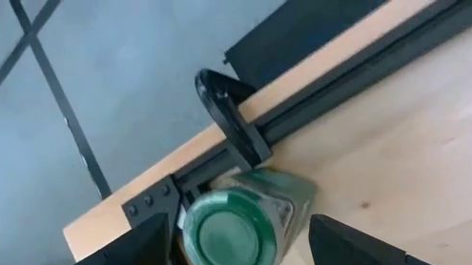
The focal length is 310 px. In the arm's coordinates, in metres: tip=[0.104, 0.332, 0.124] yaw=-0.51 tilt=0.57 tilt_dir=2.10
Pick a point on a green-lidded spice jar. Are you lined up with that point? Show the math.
Green-lidded spice jar: pixel (246, 218)
Spot straight below the gripper: (257, 215)
Error right in the image ≈ -0.003 m
Error up in the image ≈ -0.002 m
Image right, in the arm's axes = (cos(yaw), sin(yaw)) = (cos(-0.51), sin(-0.51)) = (0.873, -0.488)
Image up, in the arm's axes = (-sin(yaw), cos(yaw)) = (0.488, 0.873)
Move = error right · image right + error up · image up = -0.003 · (0.873, -0.488) + (-0.002) · (0.488, 0.873) = (-0.004, 0.000) m
Goal = tip + move = (0.104, 0.332) + (-0.004, 0.000) = (0.100, 0.332) m
Distance to move = √((-0.004)² + 0.000²) = 0.004 m
Lined up (within 0.02 m)? 0.004 < 0.02, so yes
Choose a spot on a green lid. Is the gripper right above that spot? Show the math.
Green lid: pixel (230, 234)
Spot straight below the gripper: (257, 215)
Error right in the image ≈ -0.010 m
Error up in the image ≈ -0.008 m
Image right, in the arm's axes = (cos(yaw), sin(yaw)) = (cos(-0.51), sin(-0.51)) = (0.873, -0.488)
Image up, in the arm's axes = (-sin(yaw), cos(yaw)) = (0.488, 0.873)
Move = error right · image right + error up · image up = -0.010 · (0.873, -0.488) + (-0.008) · (0.488, 0.873) = (-0.013, -0.002) m
Goal = tip + move = (0.104, 0.332) + (-0.013, -0.002) = (0.091, 0.330) m
Distance to move = √((-0.013)² + (-0.002)²) = 0.013 m
Lined up (within 0.02 m)? 0.013 < 0.02, so yes
